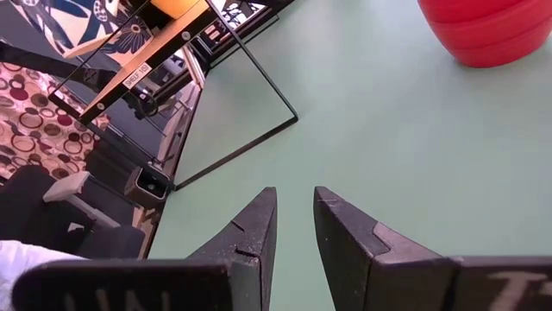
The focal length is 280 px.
Need the farther of the red mug located at (492, 31) and the point at (103, 104) from the camera.
A) the red mug located at (492, 31)
B) the point at (103, 104)
Answer: B) the point at (103, 104)
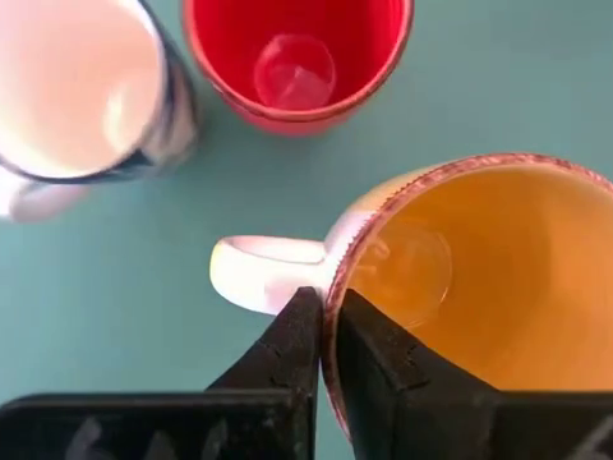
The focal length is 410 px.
Need the farther of the red mug located at (298, 58) and the white mug located at (61, 88) from the camera.
A) the white mug
B) the red mug
Answer: B) the red mug
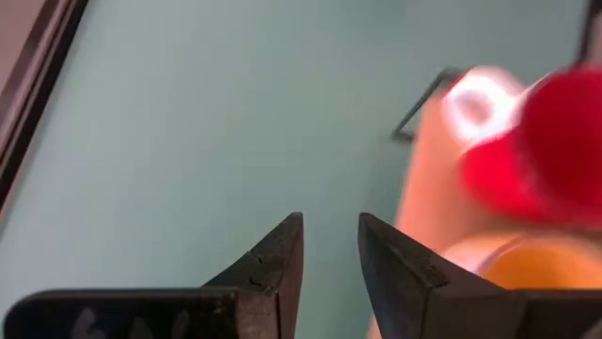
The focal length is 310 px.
Need the farther of the red mug located at (555, 133) and the point at (410, 193) from the camera.
A) the point at (410, 193)
B) the red mug located at (555, 133)
Answer: A) the point at (410, 193)
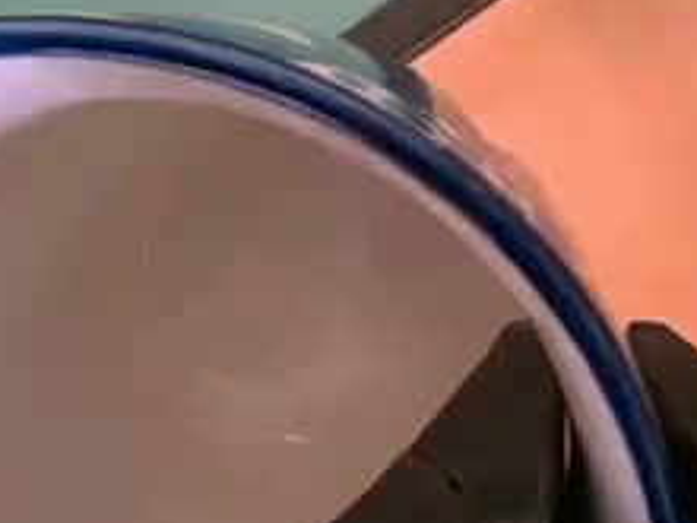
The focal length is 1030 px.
Need the farther of the point at (308, 461) and the point at (483, 416) from the camera.
A) the point at (483, 416)
B) the point at (308, 461)
Answer: B) the point at (308, 461)
